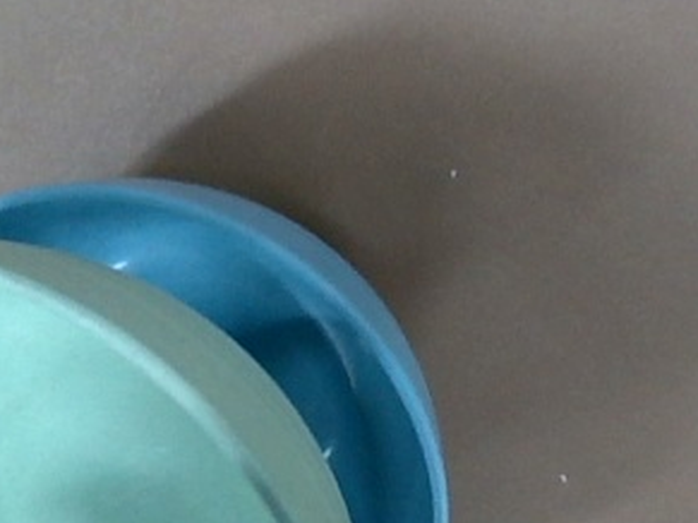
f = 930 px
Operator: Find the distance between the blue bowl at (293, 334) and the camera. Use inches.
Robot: About 8.6 inches.
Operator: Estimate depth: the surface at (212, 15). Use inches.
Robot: Close to 8.2 inches.
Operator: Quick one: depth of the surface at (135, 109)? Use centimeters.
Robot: Approximately 21.9 centimeters.
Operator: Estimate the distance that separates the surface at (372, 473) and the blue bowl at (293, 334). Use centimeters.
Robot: ~3.8 centimeters
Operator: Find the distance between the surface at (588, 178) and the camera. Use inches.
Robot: 7.9 inches or so.
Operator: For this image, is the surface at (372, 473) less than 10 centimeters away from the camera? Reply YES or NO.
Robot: NO
